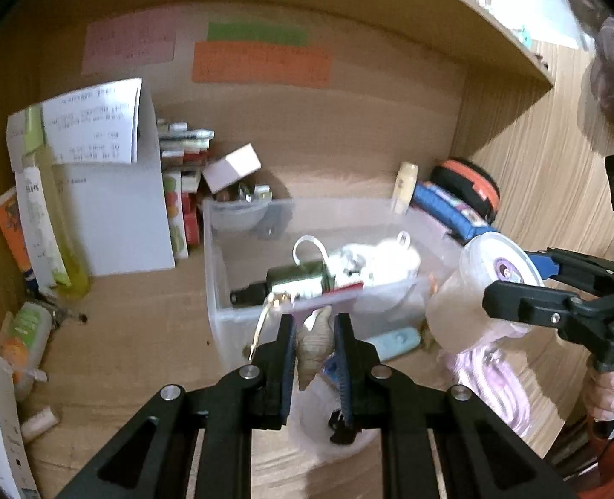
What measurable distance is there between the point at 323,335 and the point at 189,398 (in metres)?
0.067

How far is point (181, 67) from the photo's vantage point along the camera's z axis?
266 millimetres

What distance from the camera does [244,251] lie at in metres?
0.307

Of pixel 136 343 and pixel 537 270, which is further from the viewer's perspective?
pixel 136 343

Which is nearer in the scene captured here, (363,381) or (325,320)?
(363,381)

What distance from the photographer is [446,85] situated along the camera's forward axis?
40.7 centimetres

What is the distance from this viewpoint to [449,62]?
0.376 m

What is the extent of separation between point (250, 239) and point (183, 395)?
24.5 cm

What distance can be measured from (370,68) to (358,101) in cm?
6.6

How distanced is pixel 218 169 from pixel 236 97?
4.68 inches

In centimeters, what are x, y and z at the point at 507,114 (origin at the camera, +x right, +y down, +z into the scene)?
(37.7, -26.2, 33.9)

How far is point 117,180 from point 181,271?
13.0cm

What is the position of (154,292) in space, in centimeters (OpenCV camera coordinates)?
(-16.8, 4.5, 24.9)

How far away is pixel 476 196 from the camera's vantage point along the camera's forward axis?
39.3 centimetres

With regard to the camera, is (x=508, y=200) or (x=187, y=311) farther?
(x=508, y=200)

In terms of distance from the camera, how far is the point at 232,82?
1.005 feet

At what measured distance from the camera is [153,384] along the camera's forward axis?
0.164 m

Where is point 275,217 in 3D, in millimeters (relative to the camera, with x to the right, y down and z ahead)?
(-36, -37, 297)

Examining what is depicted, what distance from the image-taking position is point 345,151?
1.415 feet

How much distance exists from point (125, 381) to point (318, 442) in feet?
0.529

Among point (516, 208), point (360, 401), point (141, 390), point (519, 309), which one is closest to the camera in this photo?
point (360, 401)

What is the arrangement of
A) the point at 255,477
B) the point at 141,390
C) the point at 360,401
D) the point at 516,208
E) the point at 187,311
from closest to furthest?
the point at 360,401
the point at 255,477
the point at 141,390
the point at 187,311
the point at 516,208

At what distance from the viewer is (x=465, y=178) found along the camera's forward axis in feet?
1.337
